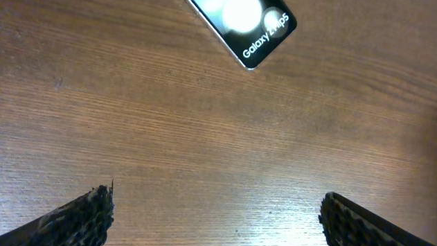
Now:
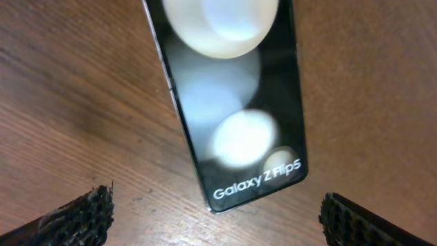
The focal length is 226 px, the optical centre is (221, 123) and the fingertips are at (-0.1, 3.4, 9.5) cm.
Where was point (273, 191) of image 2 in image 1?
[280, 41]
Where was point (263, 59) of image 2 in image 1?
out of view
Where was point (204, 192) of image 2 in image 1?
[236, 55]
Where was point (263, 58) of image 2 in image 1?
out of view
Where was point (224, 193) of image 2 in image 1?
[249, 52]
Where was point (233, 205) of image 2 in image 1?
[260, 59]
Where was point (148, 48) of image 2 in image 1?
out of view
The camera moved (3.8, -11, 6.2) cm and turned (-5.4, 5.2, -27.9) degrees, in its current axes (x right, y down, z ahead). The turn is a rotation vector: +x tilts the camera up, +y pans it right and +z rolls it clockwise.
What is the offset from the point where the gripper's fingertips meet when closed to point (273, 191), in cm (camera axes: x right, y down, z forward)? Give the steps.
In image 1: (280, 41)
Lens distortion: small
Without the rotation = (280, 41) rotated by (5.4, -5.2, 27.9) degrees = (297, 53)
Shift in y = 53 − 191 = -138 px
Pixels from centre = 53 − 123 = -70 px
Depth = (focal length × move down − pixels from centre × move ahead) / shift = (226 × (-11) − (-70) × 6.2) / (-138) = (-2486 − (-434)) / (-138) = -2052 / (-138) = 14.9 cm
Right of the camera = (x − centre x) × depth / focal length = (273 − 221) × 14.9 / 226 = 3.4 cm
Down from the camera = (y − centre y) × depth / focal length = (191 − 123) × 14.9 / 226 = 4.5 cm
Offset = (right, down, depth) − fingertips = (3.4, 4.5, 14.9) − (-0.1, 3.4, 9.5) = (3.5, 1.1, 5.4) cm
Between the fingers? no
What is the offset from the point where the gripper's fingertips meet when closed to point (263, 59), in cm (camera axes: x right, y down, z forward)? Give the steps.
In image 1: out of view, so can't triangulate
Estimated depth ≈ 12.2 cm
Right of the camera = (x − centre x) × depth / focal length = (263 − 221) × 12.2 / 226 = 2.3 cm
Down from the camera = (y − centre y) × depth / focal length = (59 − 123) × 12.2 / 226 = -3.5 cm
Offset = (right, down, depth) − fingertips = (2.3, -3.5, 12.2) − (-0.1, 3.4, 9.5) = (2.4, -6.9, 2.7) cm
Between the fingers? no
